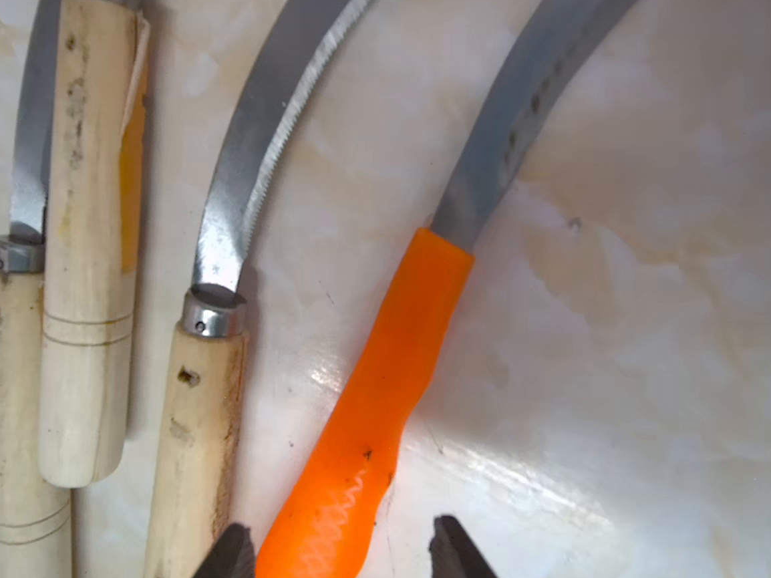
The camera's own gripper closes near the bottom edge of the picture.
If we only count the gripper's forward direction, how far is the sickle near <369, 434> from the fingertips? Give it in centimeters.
It's 3 cm.
